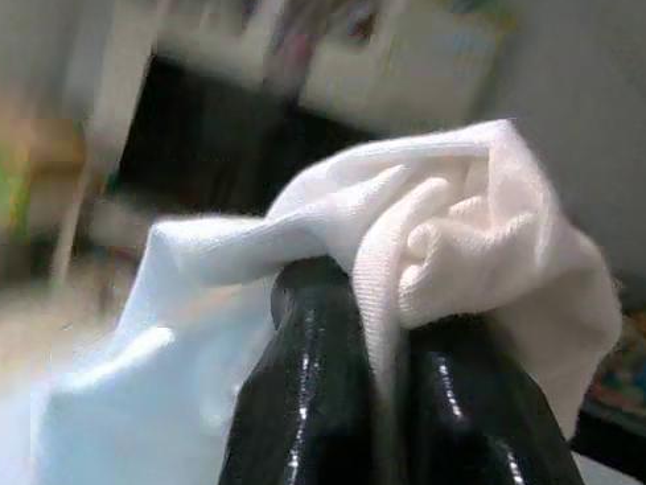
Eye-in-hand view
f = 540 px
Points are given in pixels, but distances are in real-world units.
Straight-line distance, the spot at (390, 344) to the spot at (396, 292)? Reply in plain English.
I'd say 0.7 cm.
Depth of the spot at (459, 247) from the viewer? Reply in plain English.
Roughly 6.7 cm.
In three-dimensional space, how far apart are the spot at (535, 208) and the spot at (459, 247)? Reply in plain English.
Best guess: 1.4 cm.
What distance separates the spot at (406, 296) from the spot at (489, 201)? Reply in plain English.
About 2.3 cm, straight-line.
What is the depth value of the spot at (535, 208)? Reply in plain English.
Looks like 7.2 cm.
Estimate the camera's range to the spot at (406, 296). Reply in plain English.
The spot at (406, 296) sits about 6.6 cm away.
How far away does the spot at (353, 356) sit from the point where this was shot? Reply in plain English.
6.0 cm from the camera.
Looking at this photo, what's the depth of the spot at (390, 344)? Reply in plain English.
Maybe 6.5 cm.
